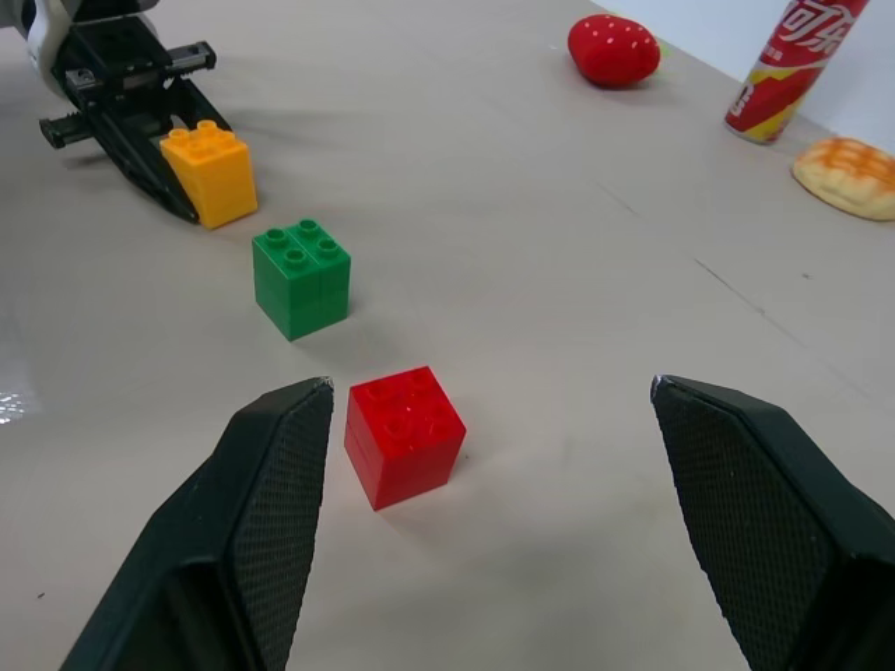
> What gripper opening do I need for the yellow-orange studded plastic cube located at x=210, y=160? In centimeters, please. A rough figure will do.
3 cm.
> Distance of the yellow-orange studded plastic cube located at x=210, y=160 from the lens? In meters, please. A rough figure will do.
0.25 m.
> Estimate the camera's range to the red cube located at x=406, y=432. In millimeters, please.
173 mm.
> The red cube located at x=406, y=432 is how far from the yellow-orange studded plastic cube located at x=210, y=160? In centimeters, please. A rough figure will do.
17 cm.
